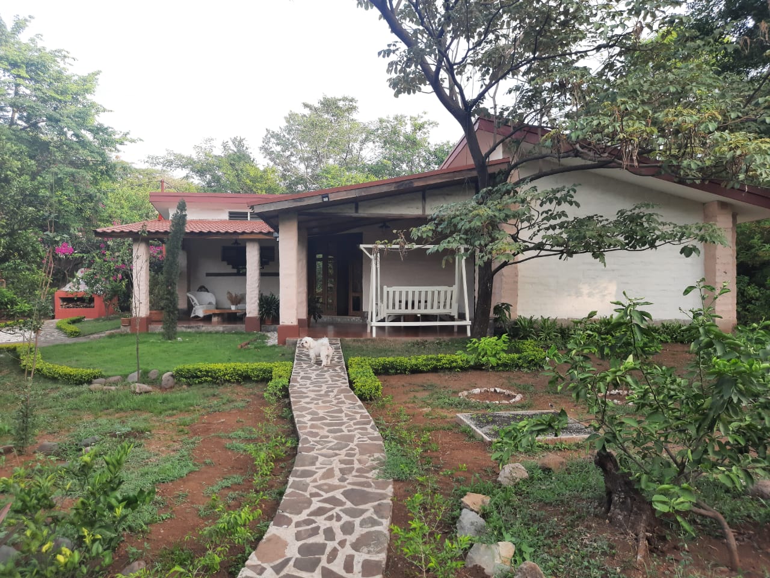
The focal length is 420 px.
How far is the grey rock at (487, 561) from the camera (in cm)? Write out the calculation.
Edges: (465, 559), (511, 559)
Physical size ~ 27.7 cm
Size in pixels = 511 - 465 = 46 px
Depth = focal length * physical size / size in pixels = 420 * 27.7 / 46 = 252.9 cm
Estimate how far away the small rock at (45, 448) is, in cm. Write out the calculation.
Edges: (37, 446), (57, 449)
Physical size ~ 21.2 cm
Size in pixels = sqrt((57 - 37)**2 + (449 - 446)**2) = 20 px
Depth = focal length * physical size / size in pixels = 420 * 21.2 / 20 = 445.2 cm
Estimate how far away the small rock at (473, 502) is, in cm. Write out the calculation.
Edges: (461, 498), (488, 506)
Physical size ~ 20.6 cm
Size in pixels = sqrt((488 - 461)**2 + (506 - 498)**2) = 28 px
Depth = focal length * physical size / size in pixels = 420 * 20.6 / 28 = 309.0 cm
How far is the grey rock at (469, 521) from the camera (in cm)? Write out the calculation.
Edges: (456, 524), (486, 524)
Physical size ~ 20.2 cm
Size in pixels = 486 - 456 = 30 px
Depth = focal length * physical size / size in pixels = 420 * 20.2 / 30 = 282.8 cm
